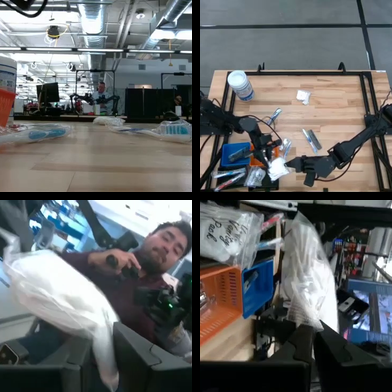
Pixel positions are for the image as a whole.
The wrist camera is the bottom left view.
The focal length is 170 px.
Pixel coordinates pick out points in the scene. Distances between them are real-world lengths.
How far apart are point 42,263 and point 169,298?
1.178 feet

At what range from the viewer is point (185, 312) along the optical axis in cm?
39.3

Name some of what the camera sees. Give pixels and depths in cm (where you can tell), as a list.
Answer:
- packet [61,301]: 9.1 cm
- person [151,280]

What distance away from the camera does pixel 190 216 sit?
3.732 meters

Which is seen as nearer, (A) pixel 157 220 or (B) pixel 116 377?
(B) pixel 116 377

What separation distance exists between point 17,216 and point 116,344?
10.9 centimetres

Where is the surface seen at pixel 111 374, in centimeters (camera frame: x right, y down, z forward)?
(0.8, 4.1, 8.9)

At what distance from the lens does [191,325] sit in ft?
1.288

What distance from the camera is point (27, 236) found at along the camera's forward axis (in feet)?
0.392

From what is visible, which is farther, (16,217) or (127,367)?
(16,217)

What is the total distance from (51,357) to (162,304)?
1.256ft

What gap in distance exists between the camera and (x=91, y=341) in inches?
3.19

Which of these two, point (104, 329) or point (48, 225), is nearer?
point (104, 329)

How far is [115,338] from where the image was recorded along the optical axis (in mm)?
92

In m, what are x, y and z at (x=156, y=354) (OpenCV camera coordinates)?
(0.022, 0.022, 0.064)

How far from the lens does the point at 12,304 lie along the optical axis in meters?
2.041

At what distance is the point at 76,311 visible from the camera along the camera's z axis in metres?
0.091

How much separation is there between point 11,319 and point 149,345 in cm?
195.0
